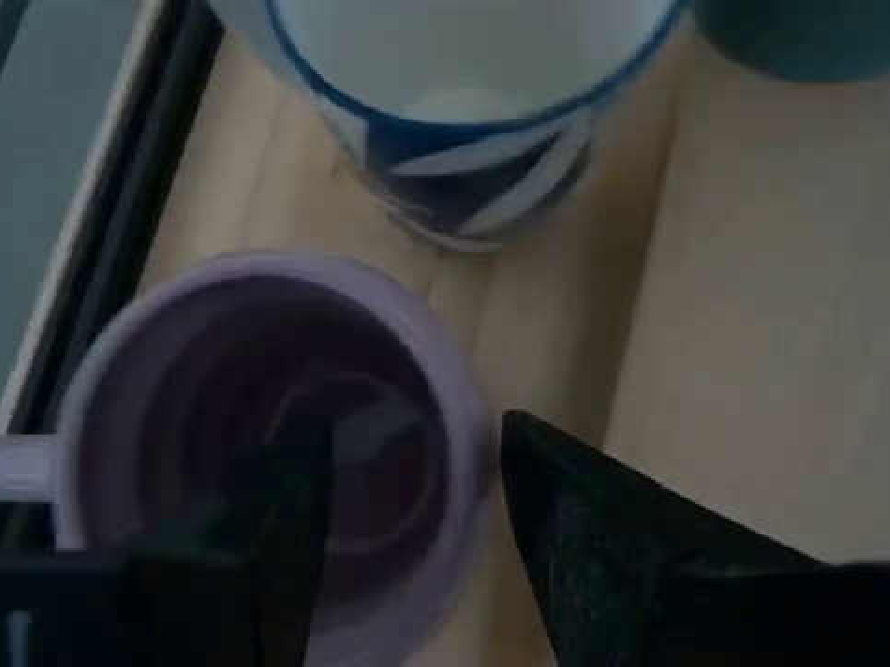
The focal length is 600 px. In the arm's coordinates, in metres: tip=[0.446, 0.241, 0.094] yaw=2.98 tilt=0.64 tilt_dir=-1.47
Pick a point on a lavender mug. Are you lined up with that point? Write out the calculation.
Lavender mug: pixel (280, 332)
Where the gripper would land if lowered vertically: (450, 462)
Error right in the picture ≈ -0.031 m
Error up in the picture ≈ 0.025 m
Picture right, in the arm's axes = (cos(yaw), sin(yaw)) = (cos(2.98), sin(2.98)) = (-0.987, 0.161)
Picture up, in the arm's axes = (-sin(yaw), cos(yaw)) = (-0.161, -0.987)
Move = error right · picture right + error up · picture up = -0.031 · (-0.987, 0.161) + 0.025 · (-0.161, -0.987) = (0.027, -0.030) m
Goal = tip + move = (0.446, 0.241) + (0.027, -0.030) = (0.473, 0.211) m
Distance to move = √(0.027² + (-0.030)²) = 0.040 m
Lined up (within 0.02 m)? 0.040 ≥ 0.02, so no
